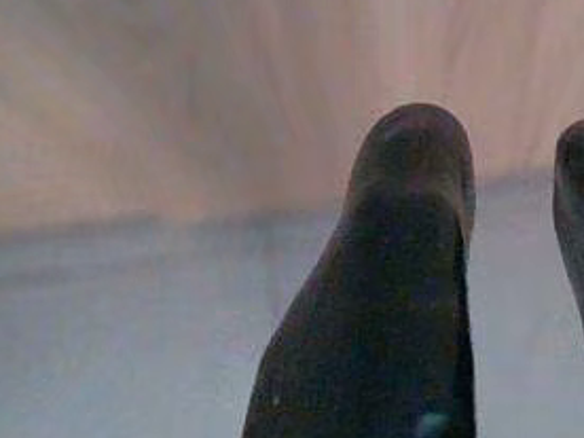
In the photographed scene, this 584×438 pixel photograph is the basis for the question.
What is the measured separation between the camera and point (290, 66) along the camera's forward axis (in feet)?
1.339

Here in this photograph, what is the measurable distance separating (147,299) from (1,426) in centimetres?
13.9

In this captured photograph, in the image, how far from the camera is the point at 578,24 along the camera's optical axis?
39.0 cm

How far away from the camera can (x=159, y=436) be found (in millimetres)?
691

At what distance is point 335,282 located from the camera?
0.069 meters

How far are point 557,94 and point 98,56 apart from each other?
0.260 m

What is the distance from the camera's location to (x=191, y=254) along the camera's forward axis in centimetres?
70.8

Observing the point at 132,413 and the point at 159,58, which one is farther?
the point at 132,413

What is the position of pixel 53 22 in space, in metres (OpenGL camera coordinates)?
(-0.094, 0.079, -0.348)

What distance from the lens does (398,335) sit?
0.206 feet

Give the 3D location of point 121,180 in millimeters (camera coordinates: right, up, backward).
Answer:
(-109, 26, -579)

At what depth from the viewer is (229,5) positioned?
0.344 m

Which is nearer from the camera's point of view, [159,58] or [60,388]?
[159,58]

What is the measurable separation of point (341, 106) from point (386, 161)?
386 mm

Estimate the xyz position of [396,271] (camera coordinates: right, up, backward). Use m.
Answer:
(0.008, -0.004, -0.067)

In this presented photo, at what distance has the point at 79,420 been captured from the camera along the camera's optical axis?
702 millimetres

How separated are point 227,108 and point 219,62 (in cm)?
5.9

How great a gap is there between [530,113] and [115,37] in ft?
0.867

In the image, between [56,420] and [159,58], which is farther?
[56,420]

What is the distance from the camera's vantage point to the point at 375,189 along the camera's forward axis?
0.255ft

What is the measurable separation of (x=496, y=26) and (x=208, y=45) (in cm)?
13.2
